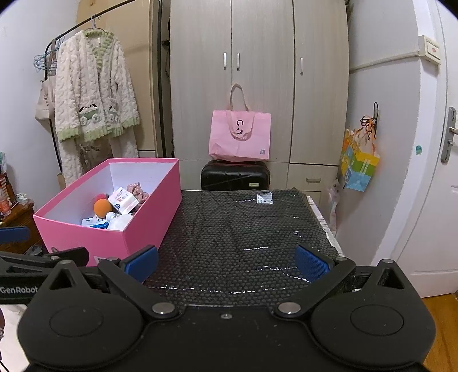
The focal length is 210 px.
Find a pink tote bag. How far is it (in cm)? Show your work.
Position in the image: (239, 134)
Opposite edges: (211, 120), (270, 125)
Apparent span = sqrt((270 - 211)^2 + (125 - 120)^2) = 59 px
True span ≈ 31.1 cm
Depth = focal length * true span / apparent span = 210 * 31.1 / 59 = 110.7 cm
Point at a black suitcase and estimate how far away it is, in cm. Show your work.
Position in the image: (220, 174)
Opposite edges: (201, 175), (270, 175)
Apparent span = 270 - 201 = 69 px
True span ≈ 35.5 cm
Depth = focal length * true span / apparent span = 210 * 35.5 / 69 = 108.0 cm
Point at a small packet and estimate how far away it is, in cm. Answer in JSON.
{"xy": [121, 199], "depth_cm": 37.1}
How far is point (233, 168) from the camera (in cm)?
110.2
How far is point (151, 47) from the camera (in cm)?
104.0
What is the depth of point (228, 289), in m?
0.30
